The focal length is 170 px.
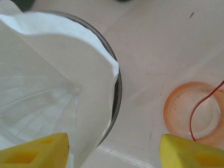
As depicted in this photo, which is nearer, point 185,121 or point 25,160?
point 25,160

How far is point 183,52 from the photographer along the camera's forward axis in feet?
0.921

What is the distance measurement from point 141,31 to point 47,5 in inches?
7.20

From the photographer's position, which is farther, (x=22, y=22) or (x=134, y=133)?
(x=134, y=133)

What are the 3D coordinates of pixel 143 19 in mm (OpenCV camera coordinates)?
(56, -112, 287)

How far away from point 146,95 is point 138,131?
0.209 ft

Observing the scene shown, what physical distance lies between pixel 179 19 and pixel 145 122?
7.37 inches

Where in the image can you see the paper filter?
(53, 65)

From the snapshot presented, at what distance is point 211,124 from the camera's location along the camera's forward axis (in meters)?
0.276

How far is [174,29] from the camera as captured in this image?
11.11 inches

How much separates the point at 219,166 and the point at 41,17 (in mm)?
121

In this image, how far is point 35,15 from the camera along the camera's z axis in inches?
4.08

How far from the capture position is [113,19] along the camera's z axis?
293mm

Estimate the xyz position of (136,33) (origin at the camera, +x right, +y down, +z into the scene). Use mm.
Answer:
(44, -89, 289)

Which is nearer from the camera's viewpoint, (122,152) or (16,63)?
(16,63)

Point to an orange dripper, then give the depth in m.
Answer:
[199, 116], 0.278 m

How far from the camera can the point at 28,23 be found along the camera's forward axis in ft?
0.351

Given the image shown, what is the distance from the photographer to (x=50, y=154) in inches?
2.74

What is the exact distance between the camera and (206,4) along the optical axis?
0.277 m
